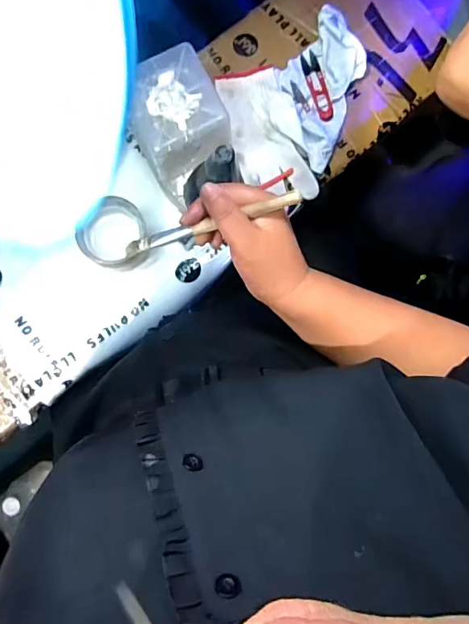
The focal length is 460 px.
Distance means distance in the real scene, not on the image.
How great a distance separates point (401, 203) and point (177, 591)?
66.9 cm

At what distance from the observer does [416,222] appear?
2.398ft

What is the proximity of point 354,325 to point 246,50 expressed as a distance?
0.44 m

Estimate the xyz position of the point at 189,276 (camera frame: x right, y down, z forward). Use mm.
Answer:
(-58, -47, 586)

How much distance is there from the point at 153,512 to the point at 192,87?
1.414 ft

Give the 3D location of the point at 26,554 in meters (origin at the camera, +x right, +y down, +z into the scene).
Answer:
(-0.109, 0.127, 0.240)

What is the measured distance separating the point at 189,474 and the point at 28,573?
94 mm

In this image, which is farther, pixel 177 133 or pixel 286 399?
pixel 177 133

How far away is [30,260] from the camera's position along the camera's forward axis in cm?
56.4

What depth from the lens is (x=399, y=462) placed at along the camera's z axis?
254 mm

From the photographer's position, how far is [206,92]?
49.6 centimetres

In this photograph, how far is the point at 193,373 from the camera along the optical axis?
400 millimetres

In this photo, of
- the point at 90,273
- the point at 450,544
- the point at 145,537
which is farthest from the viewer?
the point at 90,273

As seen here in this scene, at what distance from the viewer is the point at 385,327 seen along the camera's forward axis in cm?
39.6

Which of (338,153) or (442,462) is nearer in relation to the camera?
(442,462)

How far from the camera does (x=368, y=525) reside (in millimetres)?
240

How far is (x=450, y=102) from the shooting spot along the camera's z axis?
0.46 metres

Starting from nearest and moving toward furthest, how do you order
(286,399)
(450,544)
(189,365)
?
(450,544)
(286,399)
(189,365)

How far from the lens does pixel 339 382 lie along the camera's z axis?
0.999ft

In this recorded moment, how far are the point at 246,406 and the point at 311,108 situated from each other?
455mm

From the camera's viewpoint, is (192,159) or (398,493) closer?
(398,493)

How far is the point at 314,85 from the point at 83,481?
21.90 inches

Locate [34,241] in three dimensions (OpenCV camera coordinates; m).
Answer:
(-0.249, -0.089, 0.557)
